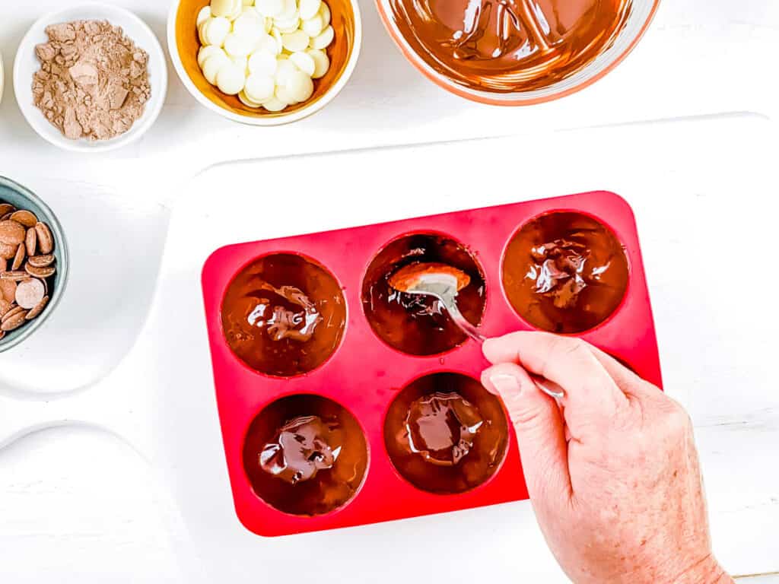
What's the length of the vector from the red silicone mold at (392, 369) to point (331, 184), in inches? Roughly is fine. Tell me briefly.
It comes to 4 inches.
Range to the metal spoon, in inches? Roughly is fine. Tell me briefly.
Looks like 26 inches.
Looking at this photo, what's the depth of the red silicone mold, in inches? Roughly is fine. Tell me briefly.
26 inches or so.
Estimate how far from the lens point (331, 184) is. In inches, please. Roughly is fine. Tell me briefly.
That's 27 inches.
